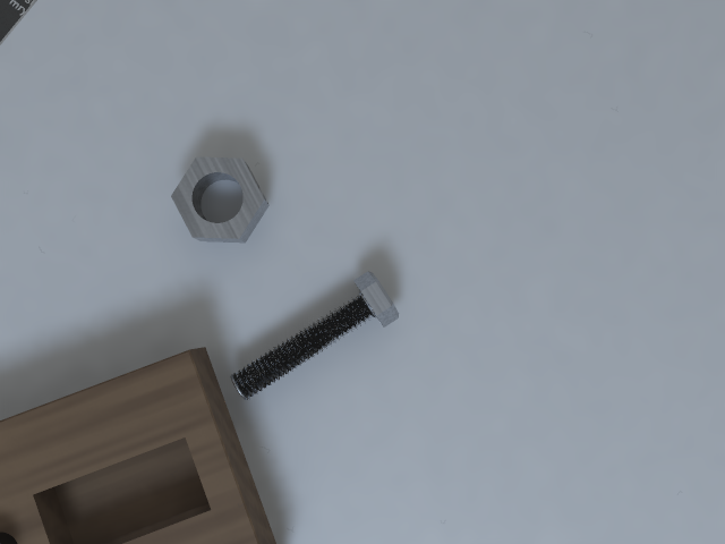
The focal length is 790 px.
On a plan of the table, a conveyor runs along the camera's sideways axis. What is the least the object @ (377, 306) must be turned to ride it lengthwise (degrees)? 33
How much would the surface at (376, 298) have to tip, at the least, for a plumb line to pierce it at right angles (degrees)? 1
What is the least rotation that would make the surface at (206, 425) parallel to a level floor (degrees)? 0
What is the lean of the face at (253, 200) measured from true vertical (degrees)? 90
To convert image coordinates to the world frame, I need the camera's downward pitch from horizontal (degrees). 87
